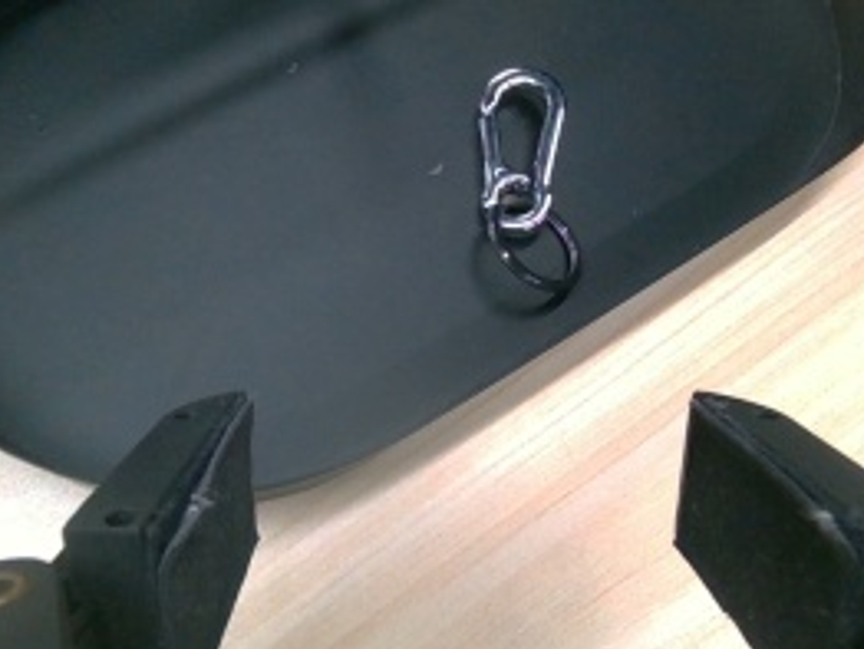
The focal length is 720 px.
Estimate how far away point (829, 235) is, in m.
0.217
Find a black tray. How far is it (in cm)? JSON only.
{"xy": [143, 189], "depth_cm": 17.8}
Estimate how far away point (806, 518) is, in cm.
7.4
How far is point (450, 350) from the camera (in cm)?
18.4
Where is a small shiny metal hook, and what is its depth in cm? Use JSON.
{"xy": [512, 189], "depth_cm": 19.6}
